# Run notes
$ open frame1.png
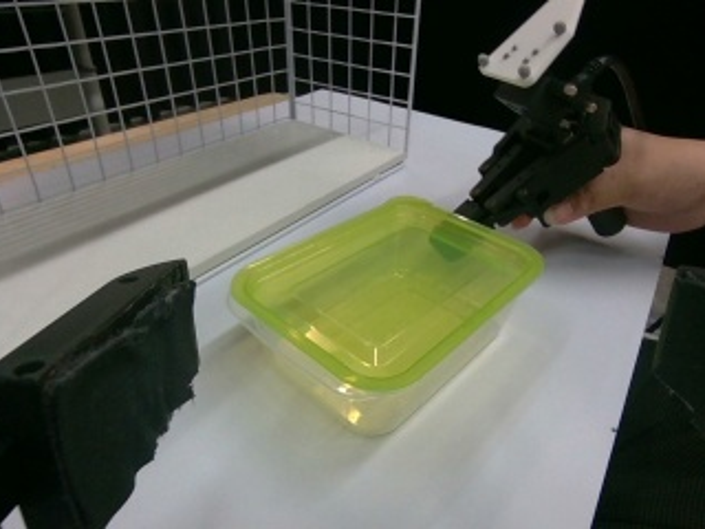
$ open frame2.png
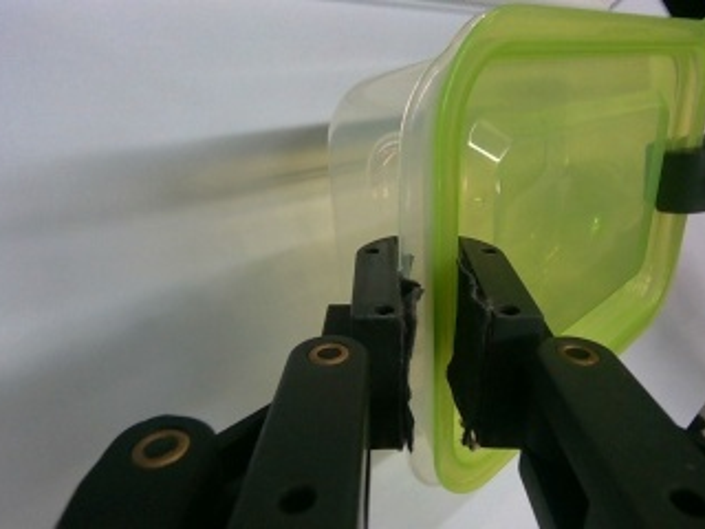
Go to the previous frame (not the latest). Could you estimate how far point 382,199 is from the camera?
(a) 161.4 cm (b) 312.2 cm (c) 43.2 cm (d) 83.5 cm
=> (c)
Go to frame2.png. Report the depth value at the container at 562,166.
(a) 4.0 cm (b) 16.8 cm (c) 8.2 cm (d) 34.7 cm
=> (b)
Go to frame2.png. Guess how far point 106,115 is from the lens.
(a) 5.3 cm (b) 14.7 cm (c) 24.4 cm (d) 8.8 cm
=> (b)
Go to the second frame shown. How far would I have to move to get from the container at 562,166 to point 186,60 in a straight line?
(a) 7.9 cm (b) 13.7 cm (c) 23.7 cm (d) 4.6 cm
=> (b)
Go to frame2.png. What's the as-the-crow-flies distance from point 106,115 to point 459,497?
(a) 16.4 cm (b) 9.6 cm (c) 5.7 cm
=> (a)
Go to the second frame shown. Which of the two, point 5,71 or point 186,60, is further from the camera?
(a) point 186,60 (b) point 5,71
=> (a)
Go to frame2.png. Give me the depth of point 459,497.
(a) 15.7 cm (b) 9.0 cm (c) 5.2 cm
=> (a)
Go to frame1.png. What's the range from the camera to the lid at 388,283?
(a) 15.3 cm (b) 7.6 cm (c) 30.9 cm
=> (c)
